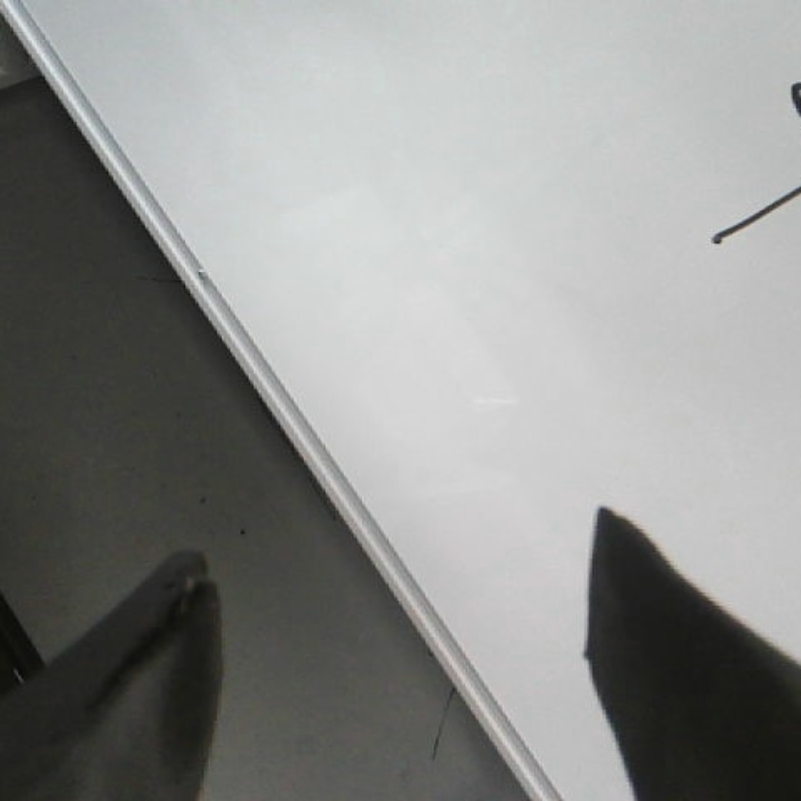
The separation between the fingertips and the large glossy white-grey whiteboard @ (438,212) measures 29.8 centimetres.
